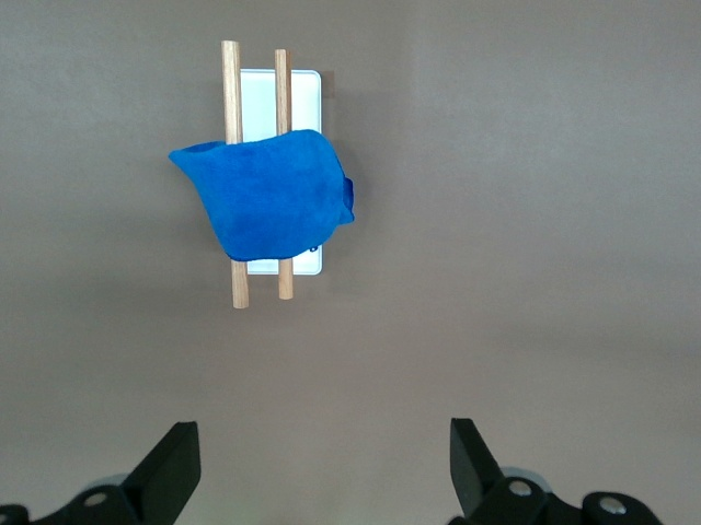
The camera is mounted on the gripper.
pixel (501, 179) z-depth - 519 millimeters
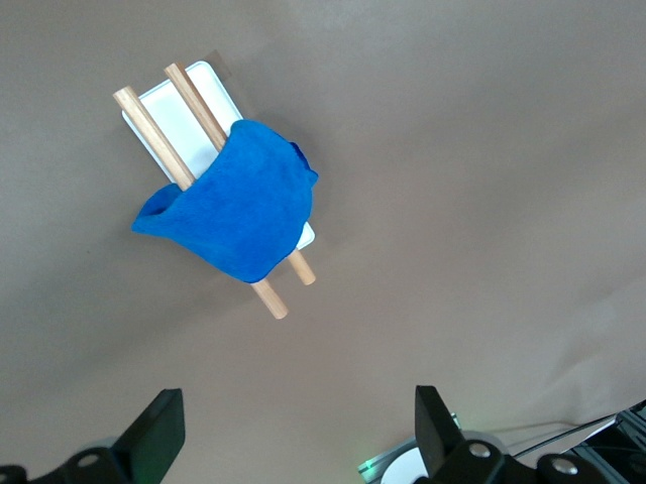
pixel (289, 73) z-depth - 436 millimeters
